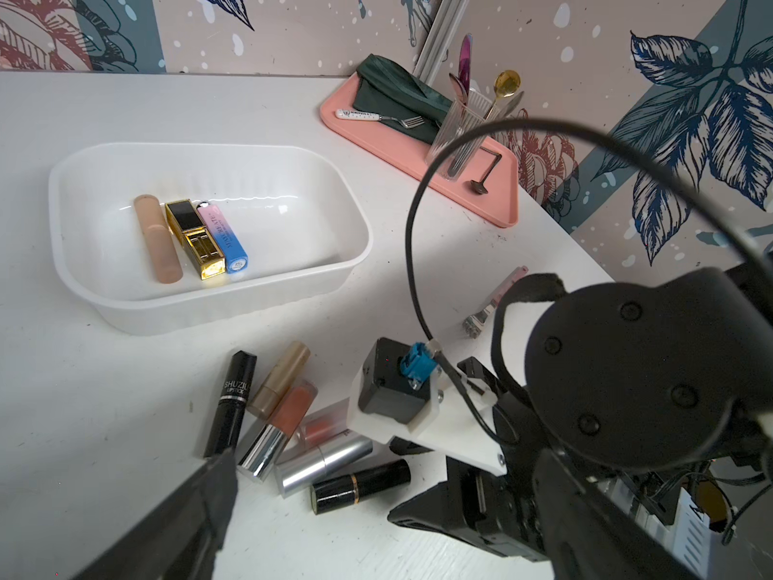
To tow the storage box seen at x=78, y=166 closer to the centre of the photo, which side of it should the rope be tied to, right or left?
Answer:
Right.
If you stuck a marker halfway between the beige tube seen at x=158, y=238 and the silver tube seen at x=326, y=464, which side of the marker would the beige tube seen at x=158, y=238 be on, left or right?
Answer:
Left.
If the camera pans right, will the storage box seen at x=78, y=166 drift toward the middle of the frame?
Answer:
No.
If the items were listed from top to bottom as they appear in the image, would the orange gloss come after the beige tube seen at x=158, y=238?
Answer:
Yes.
